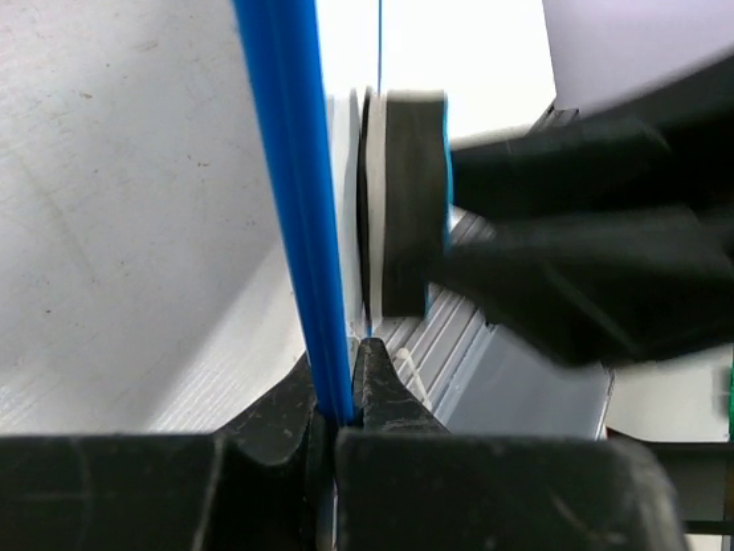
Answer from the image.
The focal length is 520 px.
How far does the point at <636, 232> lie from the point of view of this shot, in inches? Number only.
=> 5.0
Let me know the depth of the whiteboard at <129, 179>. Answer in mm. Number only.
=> 218
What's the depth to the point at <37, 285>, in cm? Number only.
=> 19.0
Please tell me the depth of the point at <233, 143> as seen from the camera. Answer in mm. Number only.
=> 261
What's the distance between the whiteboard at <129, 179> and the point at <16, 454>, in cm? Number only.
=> 20.5
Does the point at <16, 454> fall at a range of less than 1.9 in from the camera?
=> Yes.
